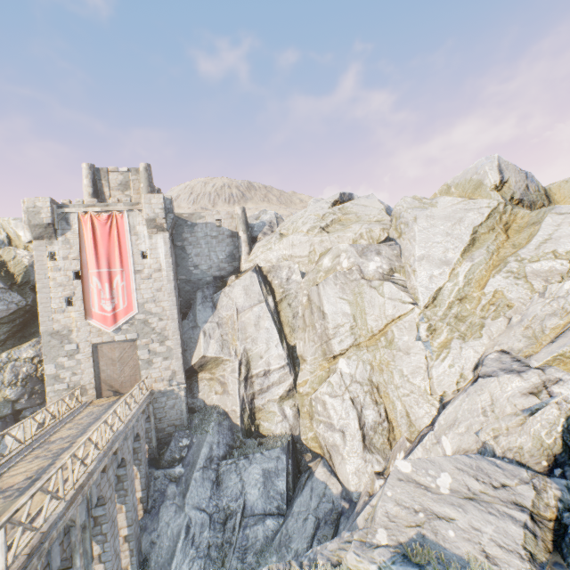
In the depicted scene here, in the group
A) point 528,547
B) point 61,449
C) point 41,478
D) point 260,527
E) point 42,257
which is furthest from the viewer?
point 42,257

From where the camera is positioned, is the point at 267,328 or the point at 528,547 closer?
the point at 528,547

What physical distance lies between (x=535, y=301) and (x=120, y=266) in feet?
80.9

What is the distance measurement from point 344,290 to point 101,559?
1733 centimetres

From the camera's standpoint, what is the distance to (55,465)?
37.5 ft

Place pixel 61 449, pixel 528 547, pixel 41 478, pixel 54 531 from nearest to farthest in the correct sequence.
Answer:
pixel 528 547, pixel 54 531, pixel 41 478, pixel 61 449

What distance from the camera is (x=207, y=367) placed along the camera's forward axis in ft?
73.5

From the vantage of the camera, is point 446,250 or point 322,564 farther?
point 446,250

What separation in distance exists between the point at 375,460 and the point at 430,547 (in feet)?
29.7

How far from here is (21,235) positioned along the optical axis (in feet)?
75.9

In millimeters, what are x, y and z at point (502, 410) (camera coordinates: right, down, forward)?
(7085, 4072, 9273)

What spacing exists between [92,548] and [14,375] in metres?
16.3

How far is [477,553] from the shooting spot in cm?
553

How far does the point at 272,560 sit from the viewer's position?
1357 centimetres

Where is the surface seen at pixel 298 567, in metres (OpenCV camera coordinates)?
(0.29, 5.91, 5.96)

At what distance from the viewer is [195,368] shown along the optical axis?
22547 millimetres

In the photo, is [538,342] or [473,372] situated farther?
[473,372]

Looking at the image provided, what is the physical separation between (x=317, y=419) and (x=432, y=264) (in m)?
11.4

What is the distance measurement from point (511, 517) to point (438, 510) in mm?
1421

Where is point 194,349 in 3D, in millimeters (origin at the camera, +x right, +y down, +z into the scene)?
(-7236, 5168, 22812)

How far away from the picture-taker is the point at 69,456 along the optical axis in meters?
9.38

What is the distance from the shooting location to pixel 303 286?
23.0m

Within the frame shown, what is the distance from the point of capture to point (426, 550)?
5598 mm
